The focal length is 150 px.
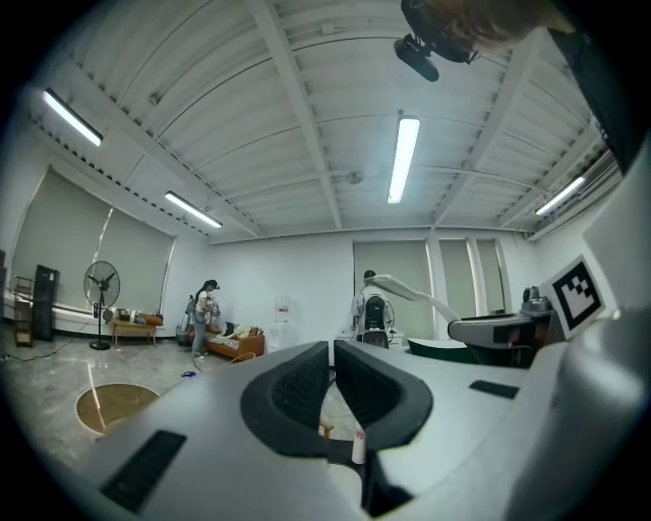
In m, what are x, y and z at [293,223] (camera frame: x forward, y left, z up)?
(3.102, 0.707, 0.793)

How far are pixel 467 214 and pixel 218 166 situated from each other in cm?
430.5

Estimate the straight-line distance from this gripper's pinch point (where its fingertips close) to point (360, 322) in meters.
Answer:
1.910

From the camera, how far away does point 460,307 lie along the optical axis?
7.585ft

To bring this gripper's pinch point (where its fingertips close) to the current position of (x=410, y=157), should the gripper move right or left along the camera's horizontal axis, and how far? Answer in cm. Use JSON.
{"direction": "right", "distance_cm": 76.8}

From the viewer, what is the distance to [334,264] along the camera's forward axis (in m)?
2.968

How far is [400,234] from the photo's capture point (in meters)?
2.884

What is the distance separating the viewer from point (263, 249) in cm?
334.6

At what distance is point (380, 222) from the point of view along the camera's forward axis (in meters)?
2.782

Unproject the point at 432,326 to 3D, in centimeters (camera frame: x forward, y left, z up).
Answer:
(237.6, -194.2, -119.8)

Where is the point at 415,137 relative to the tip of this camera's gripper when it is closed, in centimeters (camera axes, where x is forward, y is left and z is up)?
(86.1, -73.0, 109.0)

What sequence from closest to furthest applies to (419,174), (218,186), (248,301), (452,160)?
1. (452,160)
2. (419,174)
3. (218,186)
4. (248,301)

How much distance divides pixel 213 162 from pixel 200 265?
120.85 inches

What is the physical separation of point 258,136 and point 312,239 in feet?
7.023

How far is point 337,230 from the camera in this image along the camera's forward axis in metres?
2.898

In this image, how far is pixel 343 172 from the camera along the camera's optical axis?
1.618m

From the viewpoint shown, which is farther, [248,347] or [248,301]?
[248,301]

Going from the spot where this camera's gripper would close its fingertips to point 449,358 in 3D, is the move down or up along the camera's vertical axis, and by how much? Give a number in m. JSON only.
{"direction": "down", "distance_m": 1.317}

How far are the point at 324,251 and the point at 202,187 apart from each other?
2.407m

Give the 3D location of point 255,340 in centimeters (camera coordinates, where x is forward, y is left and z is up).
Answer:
(255.3, 134.9, -149.7)

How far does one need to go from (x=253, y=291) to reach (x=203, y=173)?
2.403 m

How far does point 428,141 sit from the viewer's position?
1226mm

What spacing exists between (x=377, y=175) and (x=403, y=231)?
147.6cm

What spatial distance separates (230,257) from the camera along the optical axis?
3.475 m

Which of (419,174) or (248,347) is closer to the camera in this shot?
(419,174)

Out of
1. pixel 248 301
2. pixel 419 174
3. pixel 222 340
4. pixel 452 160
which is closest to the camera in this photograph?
pixel 452 160

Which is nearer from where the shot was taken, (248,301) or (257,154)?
(257,154)
